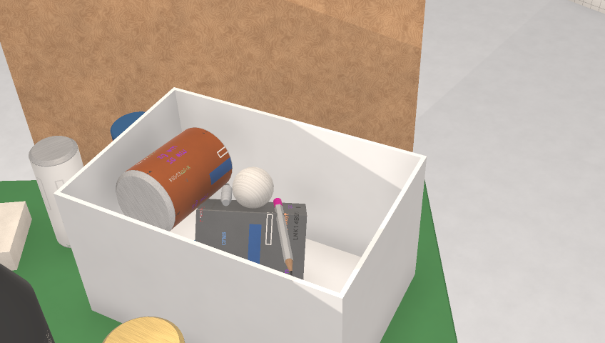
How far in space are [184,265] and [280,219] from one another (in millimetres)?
115

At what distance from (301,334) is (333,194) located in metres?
0.205

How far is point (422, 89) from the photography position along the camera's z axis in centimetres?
262.6

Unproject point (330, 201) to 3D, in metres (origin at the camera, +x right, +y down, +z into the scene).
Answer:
(0.031, 0.034, 0.813)

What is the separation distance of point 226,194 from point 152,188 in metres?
0.087

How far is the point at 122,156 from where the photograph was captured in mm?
766

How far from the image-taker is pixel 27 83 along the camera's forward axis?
105.7 cm

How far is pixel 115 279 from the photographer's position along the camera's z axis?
28.89 inches

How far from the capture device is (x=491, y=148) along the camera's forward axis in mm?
2354

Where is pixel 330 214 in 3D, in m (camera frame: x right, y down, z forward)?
(0.032, 0.048, 0.825)

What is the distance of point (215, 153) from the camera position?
768 millimetres

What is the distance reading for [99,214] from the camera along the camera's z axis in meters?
0.674

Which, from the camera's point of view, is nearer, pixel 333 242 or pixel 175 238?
pixel 175 238

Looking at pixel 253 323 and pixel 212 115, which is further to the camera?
pixel 212 115

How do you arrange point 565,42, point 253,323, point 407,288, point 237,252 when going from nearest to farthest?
point 253,323, point 237,252, point 407,288, point 565,42

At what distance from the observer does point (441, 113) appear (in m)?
2.510

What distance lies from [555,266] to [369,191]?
4.420 feet
